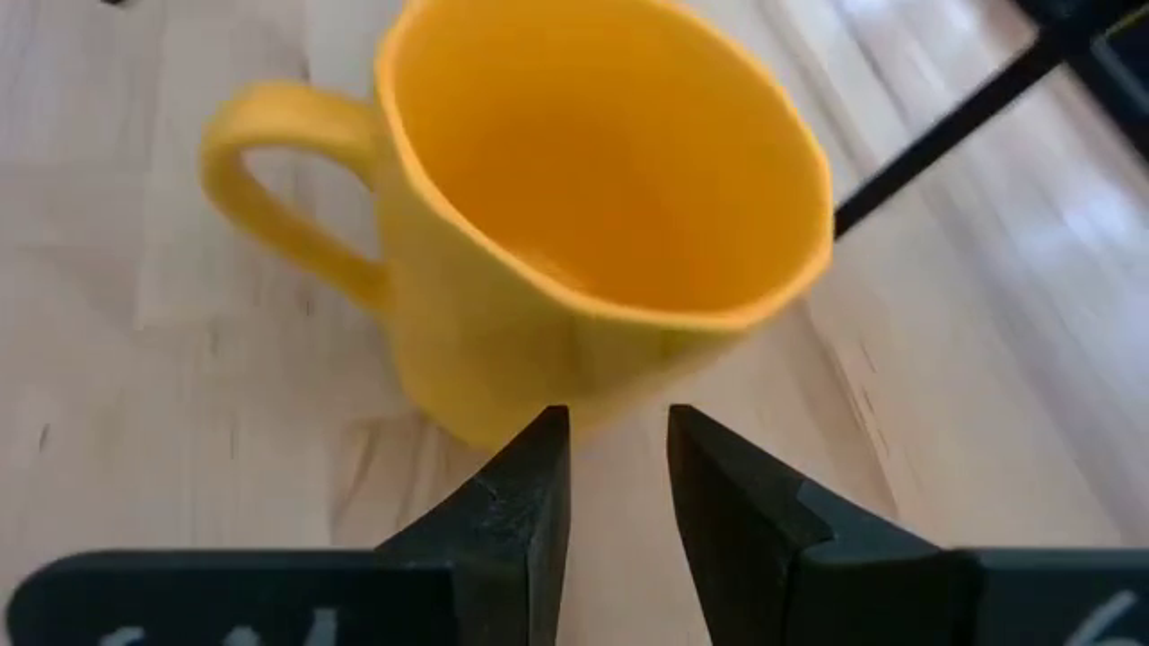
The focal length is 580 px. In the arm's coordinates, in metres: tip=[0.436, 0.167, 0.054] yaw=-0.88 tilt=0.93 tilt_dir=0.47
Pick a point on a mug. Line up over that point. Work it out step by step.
Mug: pixel (593, 216)
Going straight down, the gripper lands at: (538, 510)
Gap right in the image ≈ 0.002 m
Gap up in the image ≈ 0.071 m
Image right, in the arm's axes = (cos(yaw), sin(yaw)) = (cos(-0.88), sin(-0.88)) = (0.637, -0.771)
Image up, in the arm's axes = (-sin(yaw), cos(yaw)) = (0.771, 0.637)
Move = gap right × image right + gap up × image up = 0.002 × (0.637, -0.771) + 0.071 × (0.771, 0.637) = (0.056, 0.044) m
Target = tip + move = (0.436, 0.167) + (0.056, 0.044) = (0.492, 0.211) m
Distance to move = √(0.056² + 0.044²) = 0.071 m
Lined up already (within 0.02 m)? 0.071 ≥ 0.02, so no
